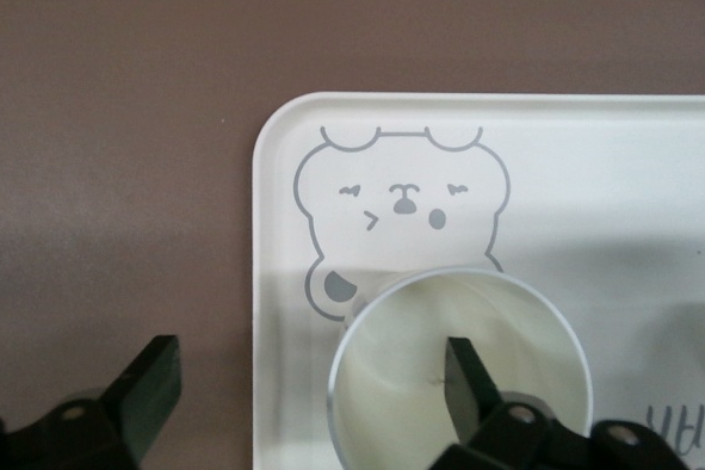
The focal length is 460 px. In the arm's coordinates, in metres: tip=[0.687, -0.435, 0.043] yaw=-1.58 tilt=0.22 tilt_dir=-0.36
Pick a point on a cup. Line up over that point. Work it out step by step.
Cup: pixel (389, 421)
Where the gripper would land: (311, 338)
Gap right in the picture ≈ 0.033 m
Gap up in the picture ≈ -0.036 m
Picture right, in the arm's axes = (cos(yaw), sin(yaw)) = (cos(-1.58), sin(-1.58)) = (-0.009, -1.000)
Picture up, in the arm's axes = (-sin(yaw), cos(yaw)) = (1.000, -0.009)
Move = gap right × picture right + gap up × picture up = 0.033 × (-0.009, -1.000) + (-0.036) × (1.000, -0.009) = (-0.036, -0.033) m
Goal = tip + move = (0.687, -0.435) + (-0.036, -0.033) = (0.651, -0.468) m
Distance to move = √((-0.036)² + (-0.033)²) = 0.049 m
Lined up already (within 0.02 m)? 0.049 ≥ 0.02, so no
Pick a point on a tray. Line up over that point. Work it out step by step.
Tray: pixel (585, 196)
Where the gripper would land: (311, 338)
Gap right in the picture ≈ 0.133 m
Gap up in the picture ≈ 0.062 m
Picture right, in the arm's axes = (cos(yaw), sin(yaw)) = (cos(-1.58), sin(-1.58)) = (-0.009, -1.000)
Picture up, in the arm's axes = (-sin(yaw), cos(yaw)) = (1.000, -0.009)
Move = gap right × picture right + gap up × picture up = 0.133 × (-0.009, -1.000) + 0.062 × (1.000, -0.009) = (0.061, -0.134) m
Goal = tip + move = (0.687, -0.435) + (0.061, -0.134) = (0.748, -0.569) m
Distance to move = √(0.061² + (-0.134)²) = 0.147 m
Lined up already (within 0.02 m)? 0.147 ≥ 0.02, so no
